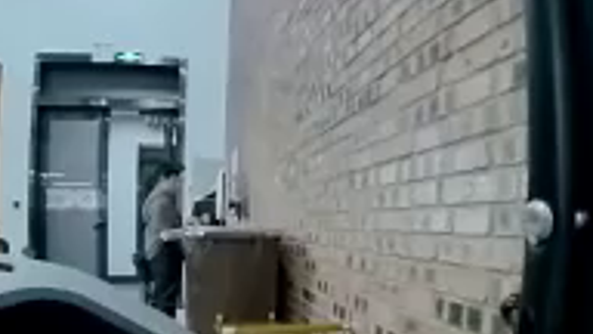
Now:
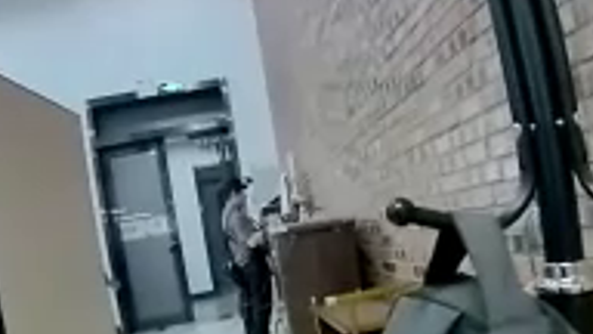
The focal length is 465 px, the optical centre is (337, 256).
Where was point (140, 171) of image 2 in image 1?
[80, 138]
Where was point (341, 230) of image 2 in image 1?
[264, 244]
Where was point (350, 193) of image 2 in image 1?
[283, 205]
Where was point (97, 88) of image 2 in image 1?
[51, 43]
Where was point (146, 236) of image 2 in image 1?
[73, 207]
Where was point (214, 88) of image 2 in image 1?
[173, 67]
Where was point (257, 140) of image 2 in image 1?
[207, 130]
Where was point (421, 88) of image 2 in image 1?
[377, 104]
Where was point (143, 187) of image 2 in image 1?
[80, 155]
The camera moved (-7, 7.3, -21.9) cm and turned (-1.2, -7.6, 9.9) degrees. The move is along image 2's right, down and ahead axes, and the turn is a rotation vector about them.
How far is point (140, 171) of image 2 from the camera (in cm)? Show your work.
Match in image 1: (80, 138)
Lens distortion: too large to triangulate
Depth ≈ 526.1 cm
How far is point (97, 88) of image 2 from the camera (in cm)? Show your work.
Match in image 1: (51, 43)
Lens distortion: too large to triangulate
Depth ≈ 491.6 cm
